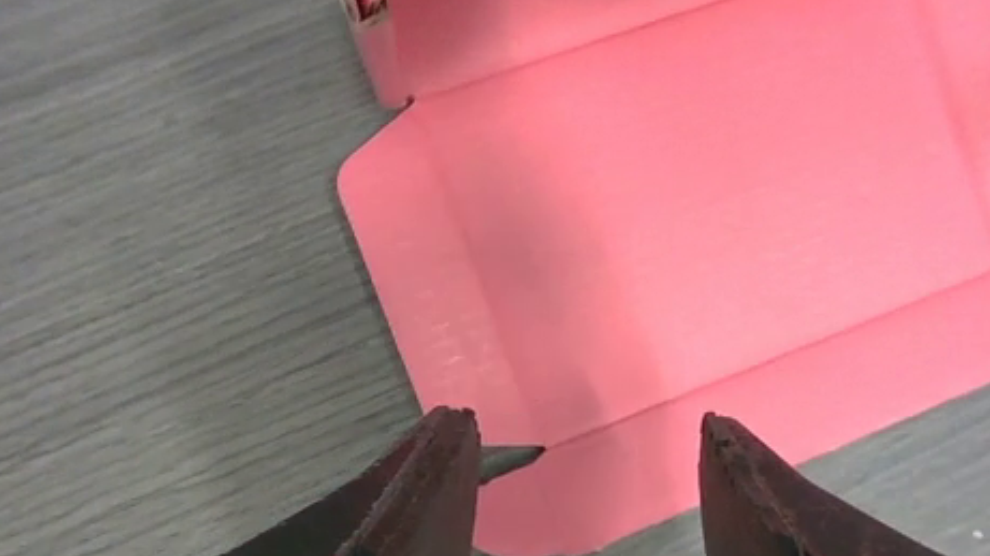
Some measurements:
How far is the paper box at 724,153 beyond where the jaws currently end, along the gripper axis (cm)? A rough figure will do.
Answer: 7
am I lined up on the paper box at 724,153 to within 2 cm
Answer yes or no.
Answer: No
